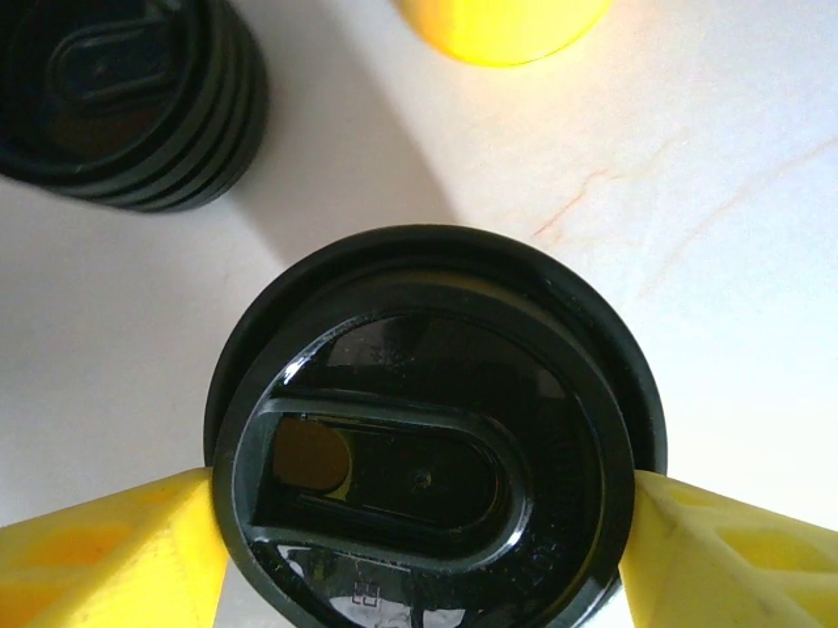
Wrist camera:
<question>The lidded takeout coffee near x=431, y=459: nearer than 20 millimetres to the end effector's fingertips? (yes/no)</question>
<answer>Yes</answer>
